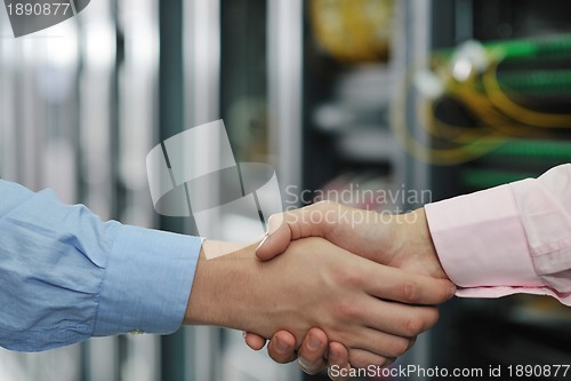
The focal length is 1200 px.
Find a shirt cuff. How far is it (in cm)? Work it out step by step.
Position in the image: (482, 241)
Edges: (445, 200), (531, 287)
Apparent size = √((531 - 445)² + (287 - 200)²) = 122 px
True size ≈ 9.5 cm
Depth = focal length × true size / apparent size = 1200 × 9.5 / 122 = 93.4 cm
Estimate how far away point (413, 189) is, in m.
1.12
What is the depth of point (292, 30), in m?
1.27
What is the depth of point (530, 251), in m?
0.92
